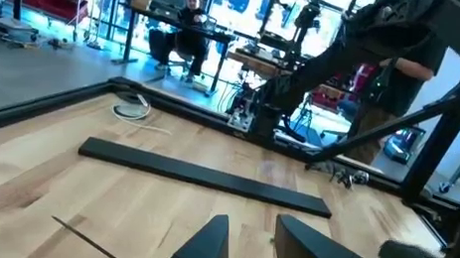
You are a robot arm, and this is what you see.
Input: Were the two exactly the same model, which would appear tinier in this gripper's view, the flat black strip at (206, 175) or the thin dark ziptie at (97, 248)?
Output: the flat black strip
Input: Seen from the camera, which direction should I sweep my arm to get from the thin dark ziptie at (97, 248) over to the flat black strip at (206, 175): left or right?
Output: right
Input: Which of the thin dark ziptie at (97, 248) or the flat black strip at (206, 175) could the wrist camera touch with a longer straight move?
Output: the flat black strip
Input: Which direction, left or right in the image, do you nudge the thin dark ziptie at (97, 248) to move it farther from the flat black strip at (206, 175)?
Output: left
